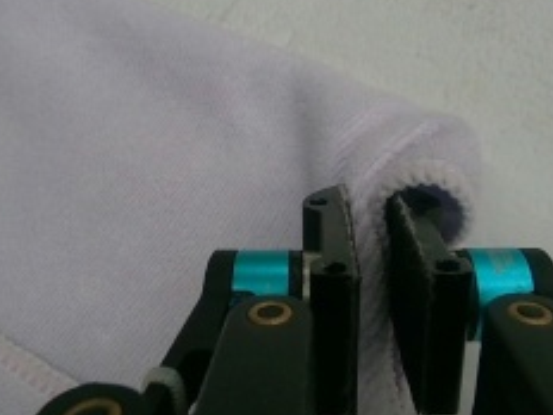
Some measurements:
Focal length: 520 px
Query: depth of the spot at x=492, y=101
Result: Somewhere near 13.1 centimeters.
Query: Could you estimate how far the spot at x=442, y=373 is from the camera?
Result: It's 7.6 centimeters away.
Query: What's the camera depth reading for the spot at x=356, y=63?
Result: I'd say 14.4 centimeters.
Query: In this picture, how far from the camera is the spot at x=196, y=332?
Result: 7.4 centimeters or so.
